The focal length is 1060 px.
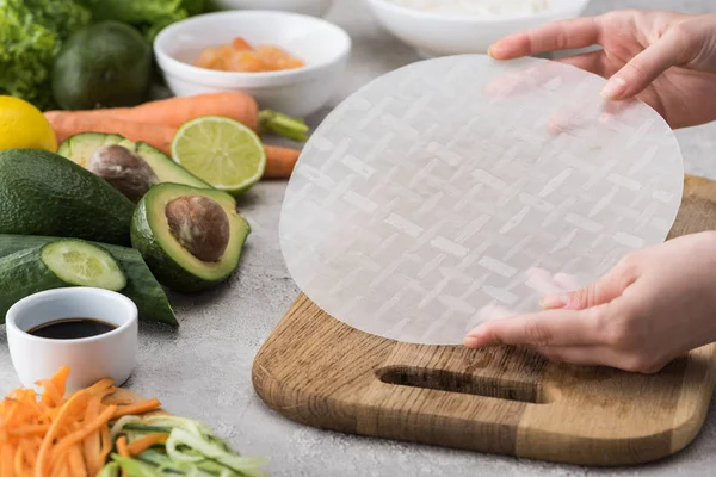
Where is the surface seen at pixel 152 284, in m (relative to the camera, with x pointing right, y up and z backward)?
(-0.33, -0.07, -1.68)

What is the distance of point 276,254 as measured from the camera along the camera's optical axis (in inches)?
79.0

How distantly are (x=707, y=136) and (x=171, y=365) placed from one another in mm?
1560

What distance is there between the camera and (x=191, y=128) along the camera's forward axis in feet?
7.36

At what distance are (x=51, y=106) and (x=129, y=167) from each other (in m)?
0.80

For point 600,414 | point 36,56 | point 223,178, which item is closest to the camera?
point 600,414

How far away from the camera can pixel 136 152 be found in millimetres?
2072

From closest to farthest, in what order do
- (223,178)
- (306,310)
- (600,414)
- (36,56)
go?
(600,414)
(306,310)
(223,178)
(36,56)

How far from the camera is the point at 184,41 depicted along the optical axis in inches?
108

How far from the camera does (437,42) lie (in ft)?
9.07

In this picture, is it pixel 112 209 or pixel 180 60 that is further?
pixel 180 60

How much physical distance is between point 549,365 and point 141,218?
71 centimetres

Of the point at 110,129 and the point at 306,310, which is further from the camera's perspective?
the point at 110,129

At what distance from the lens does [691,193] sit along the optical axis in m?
2.03

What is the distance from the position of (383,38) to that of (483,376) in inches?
79.8

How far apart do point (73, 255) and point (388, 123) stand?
21.6 inches

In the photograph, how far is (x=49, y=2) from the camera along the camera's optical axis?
2.71 meters

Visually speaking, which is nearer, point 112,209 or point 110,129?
point 112,209

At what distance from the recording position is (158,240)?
1.74 meters

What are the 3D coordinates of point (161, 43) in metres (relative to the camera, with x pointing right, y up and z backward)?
(-0.49, 0.49, -2.67)

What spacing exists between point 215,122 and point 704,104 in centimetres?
99

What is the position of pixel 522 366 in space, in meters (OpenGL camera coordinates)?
(0.23, -0.18, -1.51)

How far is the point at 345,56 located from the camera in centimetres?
262
